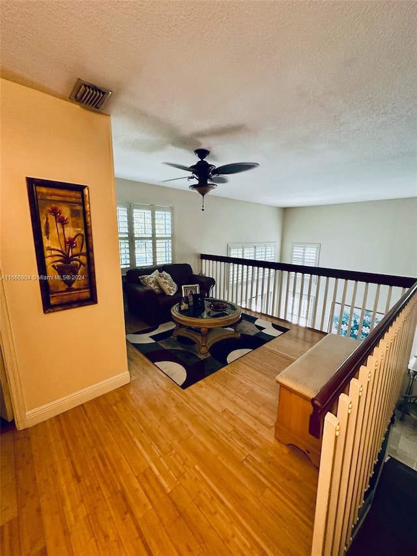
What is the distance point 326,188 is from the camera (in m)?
4.61

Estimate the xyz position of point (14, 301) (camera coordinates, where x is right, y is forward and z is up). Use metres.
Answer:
(-1.43, 1.58, -0.17)

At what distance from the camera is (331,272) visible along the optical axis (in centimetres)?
293

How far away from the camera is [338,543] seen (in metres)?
0.93

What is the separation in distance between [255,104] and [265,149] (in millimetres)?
980

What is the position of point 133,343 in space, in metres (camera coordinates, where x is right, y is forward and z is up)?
(-1.06, 3.03, -0.92)

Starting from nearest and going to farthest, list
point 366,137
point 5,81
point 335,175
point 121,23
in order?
point 121,23 → point 5,81 → point 366,137 → point 335,175

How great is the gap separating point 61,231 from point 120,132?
1227mm

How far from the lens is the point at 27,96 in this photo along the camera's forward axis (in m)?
1.49

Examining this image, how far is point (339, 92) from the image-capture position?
5.10 feet

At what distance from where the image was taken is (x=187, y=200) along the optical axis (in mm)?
5035

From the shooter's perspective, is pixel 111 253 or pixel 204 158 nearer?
pixel 111 253

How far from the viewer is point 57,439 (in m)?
1.63

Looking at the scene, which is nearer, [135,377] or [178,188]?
[135,377]

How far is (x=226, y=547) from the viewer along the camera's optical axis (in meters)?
1.07

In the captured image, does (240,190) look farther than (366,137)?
Yes

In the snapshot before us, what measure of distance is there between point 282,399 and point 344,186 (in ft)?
15.0

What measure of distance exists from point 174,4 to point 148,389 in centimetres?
266

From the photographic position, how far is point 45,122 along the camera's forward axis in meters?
1.57

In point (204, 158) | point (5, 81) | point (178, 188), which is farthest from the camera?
point (178, 188)

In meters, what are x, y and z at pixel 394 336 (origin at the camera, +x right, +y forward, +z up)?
(1.17, 1.35, -0.37)

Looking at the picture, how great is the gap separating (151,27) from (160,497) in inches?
100

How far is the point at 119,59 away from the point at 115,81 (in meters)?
0.22
